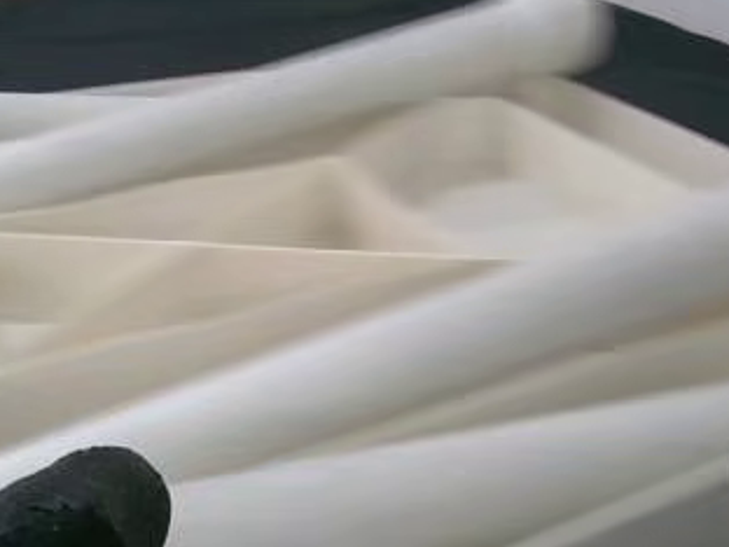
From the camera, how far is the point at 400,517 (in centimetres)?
18.2

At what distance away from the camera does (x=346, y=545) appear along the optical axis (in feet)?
0.578

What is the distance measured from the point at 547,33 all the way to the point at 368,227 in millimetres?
158

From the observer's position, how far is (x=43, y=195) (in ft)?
1.173

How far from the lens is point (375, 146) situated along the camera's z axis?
420mm

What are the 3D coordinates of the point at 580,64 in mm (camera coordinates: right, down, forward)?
(105, -100, 466)

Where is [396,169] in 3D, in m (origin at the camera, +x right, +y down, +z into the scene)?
(0.014, -0.044, 0.417)

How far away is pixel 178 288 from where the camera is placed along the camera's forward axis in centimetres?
29.1

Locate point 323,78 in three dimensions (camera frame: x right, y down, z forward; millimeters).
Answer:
(-17, -83, 420)

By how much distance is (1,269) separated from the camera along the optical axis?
0.998 feet

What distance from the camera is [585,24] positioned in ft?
1.506

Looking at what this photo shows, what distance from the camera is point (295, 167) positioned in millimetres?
394

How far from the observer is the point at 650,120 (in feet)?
1.439
